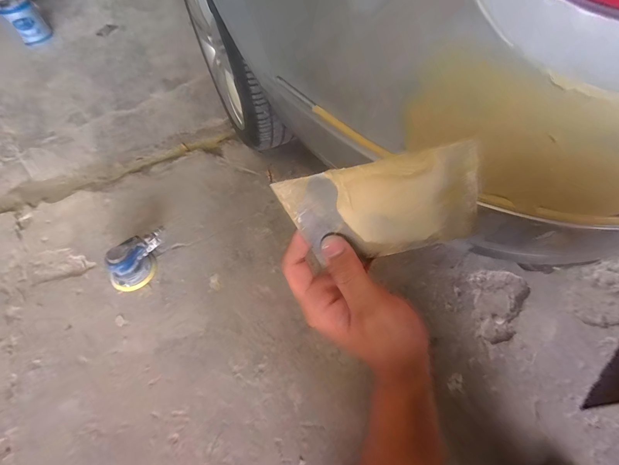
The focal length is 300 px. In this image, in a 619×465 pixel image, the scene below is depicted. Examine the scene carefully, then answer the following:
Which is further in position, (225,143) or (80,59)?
(80,59)

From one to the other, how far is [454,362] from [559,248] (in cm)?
40.8

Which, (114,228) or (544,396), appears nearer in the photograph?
(544,396)

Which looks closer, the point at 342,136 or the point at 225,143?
the point at 342,136

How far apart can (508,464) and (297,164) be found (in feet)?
3.051

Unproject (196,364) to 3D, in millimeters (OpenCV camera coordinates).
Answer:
(-271, 317, 712)

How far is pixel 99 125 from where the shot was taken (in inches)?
46.38

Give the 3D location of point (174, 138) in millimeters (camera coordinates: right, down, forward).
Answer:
(-520, -363, 1147)

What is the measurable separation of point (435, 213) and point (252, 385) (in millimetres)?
628

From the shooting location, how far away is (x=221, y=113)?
120.5 centimetres

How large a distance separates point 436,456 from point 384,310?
0.198 m

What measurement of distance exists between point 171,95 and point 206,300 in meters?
0.895

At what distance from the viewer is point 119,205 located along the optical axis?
97.0 cm

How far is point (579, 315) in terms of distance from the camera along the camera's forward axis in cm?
75.7

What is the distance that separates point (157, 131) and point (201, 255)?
2.019 feet

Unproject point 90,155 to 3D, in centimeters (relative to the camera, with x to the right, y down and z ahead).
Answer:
(-81.0, -28.5, 110.0)

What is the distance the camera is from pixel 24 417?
676mm

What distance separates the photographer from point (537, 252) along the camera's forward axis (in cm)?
42.0

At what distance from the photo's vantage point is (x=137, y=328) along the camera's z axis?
764mm

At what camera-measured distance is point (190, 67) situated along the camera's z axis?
1375mm

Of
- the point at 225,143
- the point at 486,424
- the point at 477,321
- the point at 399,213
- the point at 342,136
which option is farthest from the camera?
the point at 225,143

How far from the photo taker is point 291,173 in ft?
3.377

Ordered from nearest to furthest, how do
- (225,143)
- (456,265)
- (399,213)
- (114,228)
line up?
(399,213), (456,265), (114,228), (225,143)
